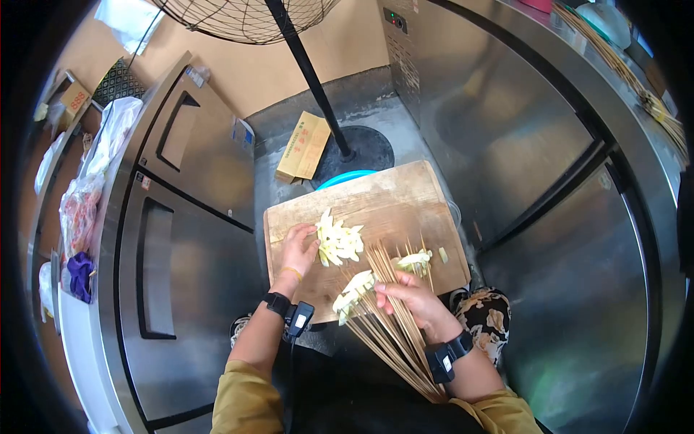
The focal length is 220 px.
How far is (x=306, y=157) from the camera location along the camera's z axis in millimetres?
985

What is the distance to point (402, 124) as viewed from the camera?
1132 mm

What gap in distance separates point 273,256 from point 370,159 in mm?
653

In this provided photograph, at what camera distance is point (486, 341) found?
0.30 metres

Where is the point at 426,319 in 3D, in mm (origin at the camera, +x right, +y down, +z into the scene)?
(109, 152, 313)

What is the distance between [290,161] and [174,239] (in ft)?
2.10

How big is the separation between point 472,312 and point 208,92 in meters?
1.13

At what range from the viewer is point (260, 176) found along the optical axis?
122.8 cm

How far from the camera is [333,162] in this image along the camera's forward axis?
1.04 meters

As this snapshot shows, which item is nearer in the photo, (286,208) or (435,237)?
(435,237)

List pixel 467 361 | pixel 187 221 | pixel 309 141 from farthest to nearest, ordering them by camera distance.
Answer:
1. pixel 309 141
2. pixel 187 221
3. pixel 467 361

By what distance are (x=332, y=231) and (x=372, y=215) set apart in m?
0.11

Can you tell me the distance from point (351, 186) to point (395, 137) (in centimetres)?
66.4

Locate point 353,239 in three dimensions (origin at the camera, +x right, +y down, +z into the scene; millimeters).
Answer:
(-6, 40, 529)

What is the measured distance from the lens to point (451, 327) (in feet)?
0.98

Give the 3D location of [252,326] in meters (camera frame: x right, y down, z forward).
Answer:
(-0.174, 0.174, 0.316)

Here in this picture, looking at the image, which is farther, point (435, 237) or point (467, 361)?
point (435, 237)

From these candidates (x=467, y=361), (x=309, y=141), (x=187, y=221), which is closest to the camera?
(x=467, y=361)

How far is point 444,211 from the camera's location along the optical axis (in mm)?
513

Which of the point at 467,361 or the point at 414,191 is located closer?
the point at 467,361

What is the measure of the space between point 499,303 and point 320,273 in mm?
406

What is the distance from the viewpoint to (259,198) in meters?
1.20

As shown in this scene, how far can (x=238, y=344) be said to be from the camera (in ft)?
0.94
